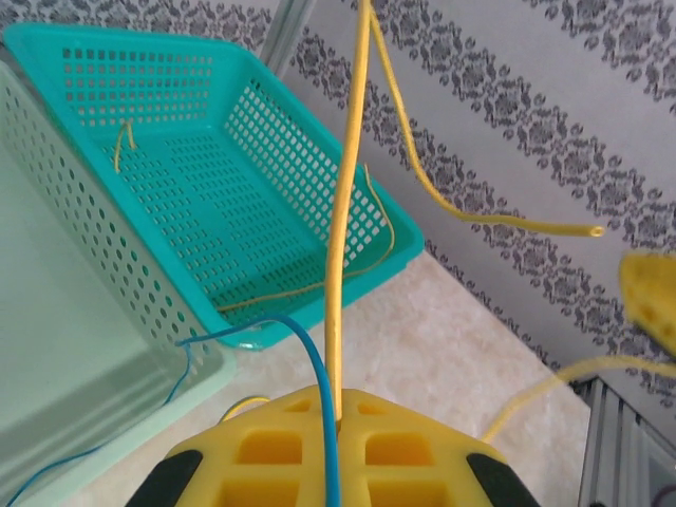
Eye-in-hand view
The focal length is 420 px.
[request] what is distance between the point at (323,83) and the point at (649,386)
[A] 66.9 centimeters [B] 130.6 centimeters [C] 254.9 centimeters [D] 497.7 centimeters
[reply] [A]
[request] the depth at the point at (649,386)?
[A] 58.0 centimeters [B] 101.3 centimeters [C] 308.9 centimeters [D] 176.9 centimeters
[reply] [A]
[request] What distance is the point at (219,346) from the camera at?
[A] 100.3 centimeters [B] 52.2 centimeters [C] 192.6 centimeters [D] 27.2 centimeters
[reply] [D]
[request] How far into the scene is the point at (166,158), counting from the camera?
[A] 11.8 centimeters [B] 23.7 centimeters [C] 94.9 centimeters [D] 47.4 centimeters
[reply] [D]
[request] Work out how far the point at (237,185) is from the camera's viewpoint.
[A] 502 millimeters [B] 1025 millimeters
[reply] [A]
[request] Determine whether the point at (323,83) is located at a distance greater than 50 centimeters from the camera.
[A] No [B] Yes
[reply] [B]
